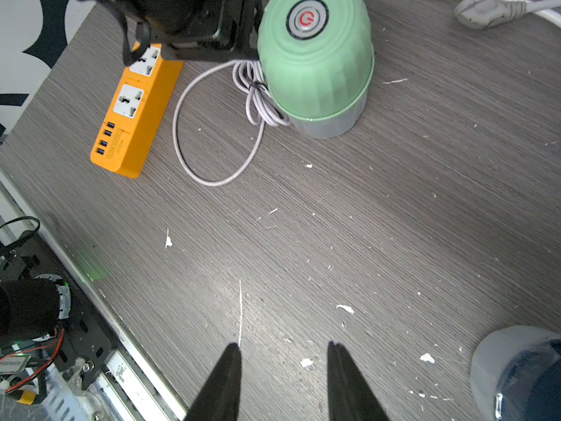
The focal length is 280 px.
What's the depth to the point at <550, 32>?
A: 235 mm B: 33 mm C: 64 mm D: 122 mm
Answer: A
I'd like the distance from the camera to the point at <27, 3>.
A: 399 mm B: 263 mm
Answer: A
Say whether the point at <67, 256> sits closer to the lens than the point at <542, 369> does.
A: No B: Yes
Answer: A
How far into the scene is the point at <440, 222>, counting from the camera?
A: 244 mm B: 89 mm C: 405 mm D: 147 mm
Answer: A
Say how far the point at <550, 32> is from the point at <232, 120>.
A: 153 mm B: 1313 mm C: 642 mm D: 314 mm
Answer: D
